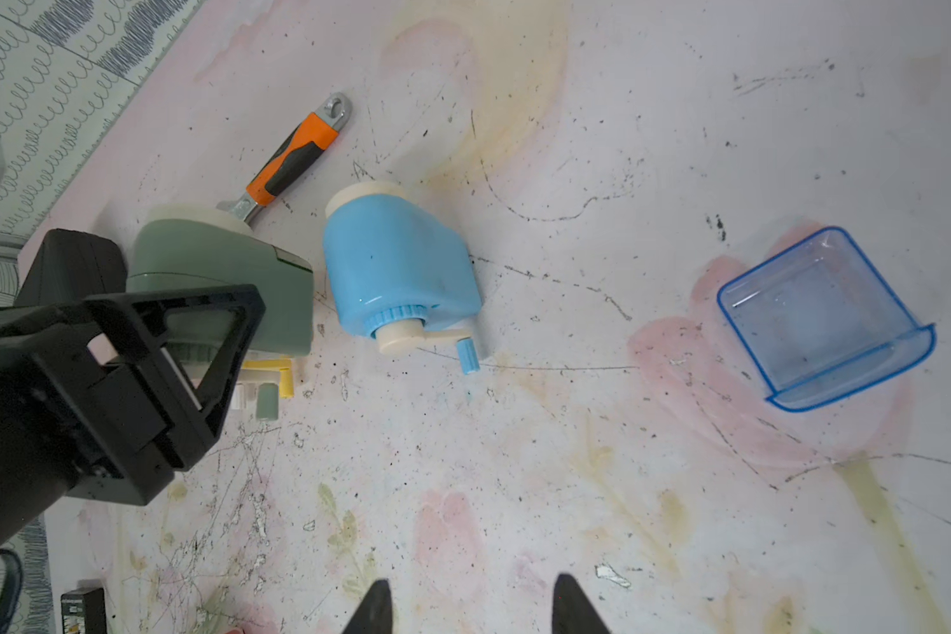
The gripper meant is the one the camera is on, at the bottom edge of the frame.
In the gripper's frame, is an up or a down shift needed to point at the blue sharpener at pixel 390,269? Up.
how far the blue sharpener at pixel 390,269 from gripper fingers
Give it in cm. Roughly 15.1 cm.
